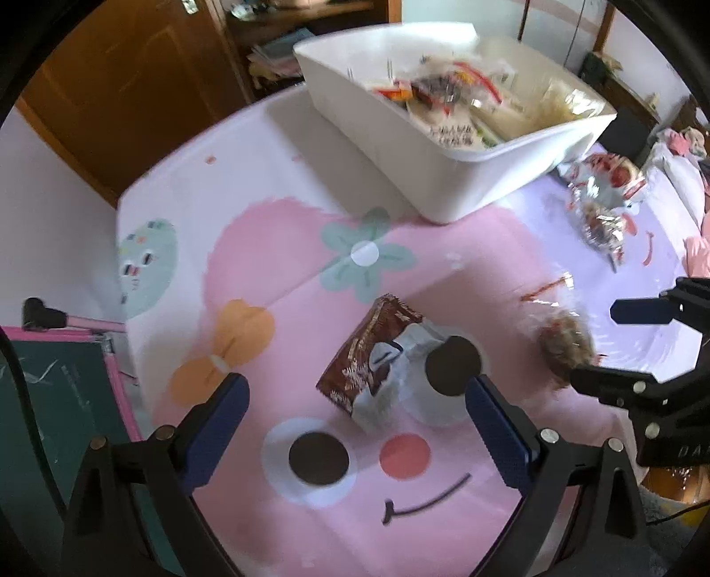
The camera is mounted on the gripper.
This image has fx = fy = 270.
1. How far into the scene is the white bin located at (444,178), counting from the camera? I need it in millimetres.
147 millimetres
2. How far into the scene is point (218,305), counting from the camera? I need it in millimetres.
201 millimetres
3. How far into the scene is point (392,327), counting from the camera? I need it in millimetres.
170 millimetres
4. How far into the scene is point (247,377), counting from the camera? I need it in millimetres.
182 millimetres
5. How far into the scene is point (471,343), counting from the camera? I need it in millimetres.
177 millimetres
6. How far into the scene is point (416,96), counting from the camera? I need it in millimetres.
204 millimetres
